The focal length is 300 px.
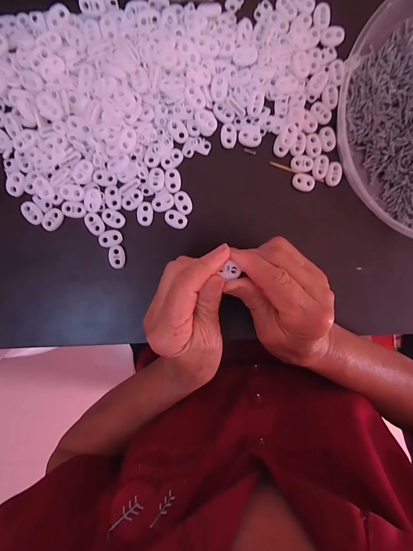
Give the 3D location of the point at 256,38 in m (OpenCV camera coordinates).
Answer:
(0.047, -0.222, 0.278)

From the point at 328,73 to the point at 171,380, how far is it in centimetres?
32.5

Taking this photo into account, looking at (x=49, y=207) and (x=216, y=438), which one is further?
(x=49, y=207)

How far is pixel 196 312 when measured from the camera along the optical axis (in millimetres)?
228

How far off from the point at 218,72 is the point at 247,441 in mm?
328

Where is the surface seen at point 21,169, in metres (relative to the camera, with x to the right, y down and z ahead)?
(-0.172, -0.098, 0.275)

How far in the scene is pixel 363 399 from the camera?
0.926 feet

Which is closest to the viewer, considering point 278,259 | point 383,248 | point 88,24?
point 278,259

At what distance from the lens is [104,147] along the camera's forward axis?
0.272 metres

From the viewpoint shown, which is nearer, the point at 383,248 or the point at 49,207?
the point at 49,207

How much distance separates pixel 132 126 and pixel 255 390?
0.903 ft

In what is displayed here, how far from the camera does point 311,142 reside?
293 mm

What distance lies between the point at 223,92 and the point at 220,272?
6.83 inches

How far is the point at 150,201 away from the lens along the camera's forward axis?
28.9 cm

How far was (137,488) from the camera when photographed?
227mm

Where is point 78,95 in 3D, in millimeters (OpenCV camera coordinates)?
(-113, -159, 262)

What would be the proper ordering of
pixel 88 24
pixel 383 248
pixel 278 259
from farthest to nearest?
pixel 383 248 > pixel 88 24 > pixel 278 259

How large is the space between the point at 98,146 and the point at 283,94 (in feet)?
0.592

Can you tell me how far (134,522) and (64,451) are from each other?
0.155 m

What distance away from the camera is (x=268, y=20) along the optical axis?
0.911 feet

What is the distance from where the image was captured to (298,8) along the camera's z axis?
0.908 ft

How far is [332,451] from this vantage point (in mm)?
233

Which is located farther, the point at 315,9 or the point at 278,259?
the point at 315,9
